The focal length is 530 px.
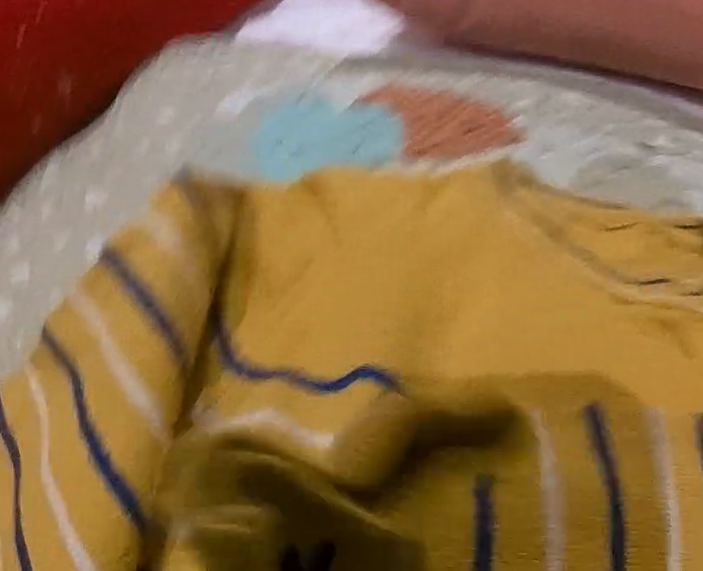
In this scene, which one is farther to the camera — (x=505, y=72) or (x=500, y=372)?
(x=505, y=72)

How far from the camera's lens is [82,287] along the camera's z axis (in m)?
0.172

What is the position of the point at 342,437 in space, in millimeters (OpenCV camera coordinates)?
(-2, 45, 153)

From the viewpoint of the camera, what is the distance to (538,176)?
0.872 feet

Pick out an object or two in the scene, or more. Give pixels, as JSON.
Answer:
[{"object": "blurred sleeve cuff", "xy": [294, 454]}]

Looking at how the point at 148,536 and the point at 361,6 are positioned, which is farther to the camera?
the point at 361,6

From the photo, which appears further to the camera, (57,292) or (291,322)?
(57,292)

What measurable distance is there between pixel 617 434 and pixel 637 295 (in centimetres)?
7.0

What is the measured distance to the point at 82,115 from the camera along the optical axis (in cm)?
34.3

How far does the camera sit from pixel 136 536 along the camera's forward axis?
0.408 ft

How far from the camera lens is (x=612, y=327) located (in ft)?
0.612

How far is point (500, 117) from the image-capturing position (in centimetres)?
30.2

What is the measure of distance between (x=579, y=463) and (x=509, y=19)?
330 millimetres

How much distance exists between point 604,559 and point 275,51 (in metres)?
0.399

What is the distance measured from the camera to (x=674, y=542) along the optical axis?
126 mm

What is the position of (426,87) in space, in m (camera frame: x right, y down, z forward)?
(0.051, -0.126, 0.319)

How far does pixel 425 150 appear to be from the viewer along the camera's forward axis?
0.284 meters

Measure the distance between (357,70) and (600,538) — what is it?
31.2 centimetres
